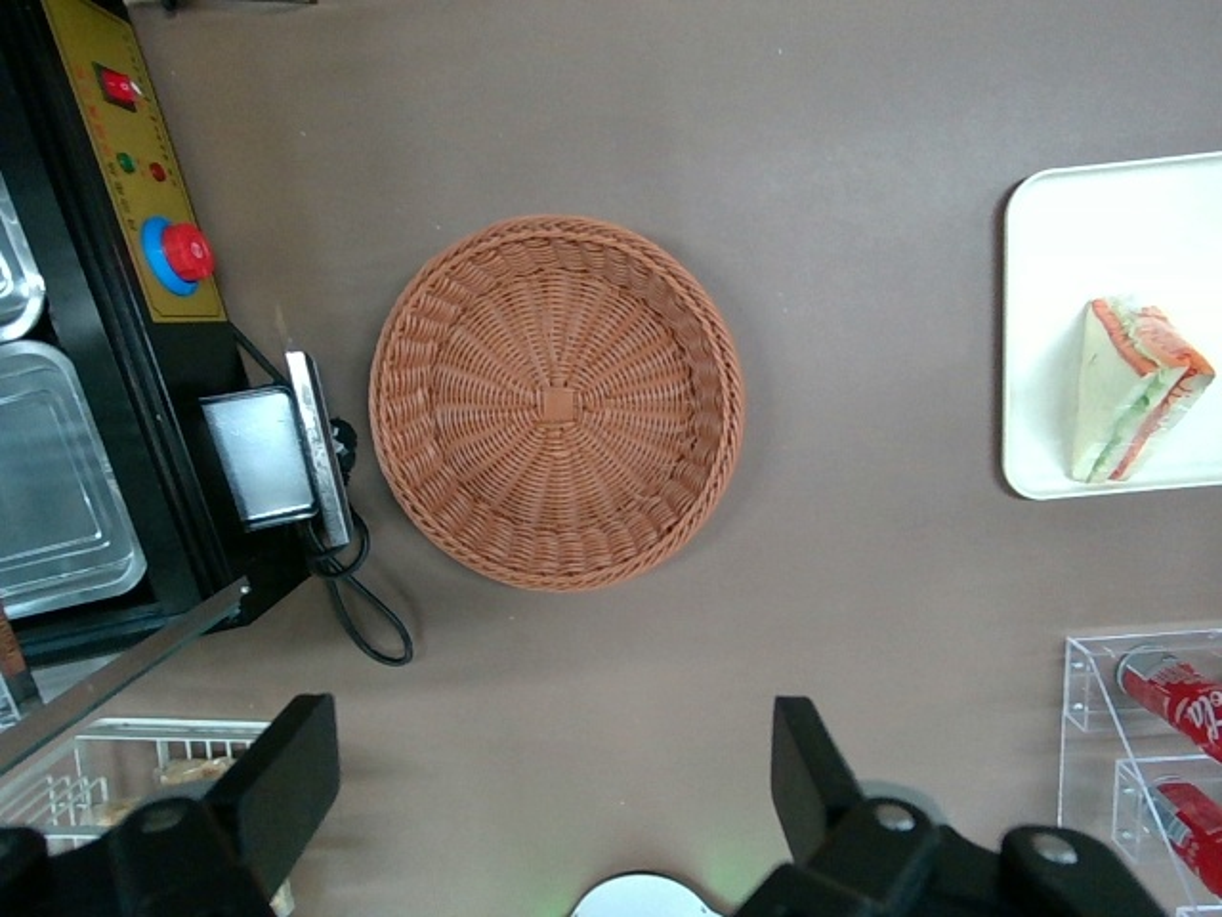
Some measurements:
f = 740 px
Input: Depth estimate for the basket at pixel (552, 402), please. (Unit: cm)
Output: 61.0 cm
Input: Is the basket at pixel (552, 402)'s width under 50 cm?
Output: yes
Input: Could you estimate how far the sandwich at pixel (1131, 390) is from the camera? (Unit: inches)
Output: 20.8 in
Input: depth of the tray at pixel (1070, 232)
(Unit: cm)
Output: 58.4 cm
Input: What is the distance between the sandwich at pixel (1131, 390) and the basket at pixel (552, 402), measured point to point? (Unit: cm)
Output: 43.0 cm
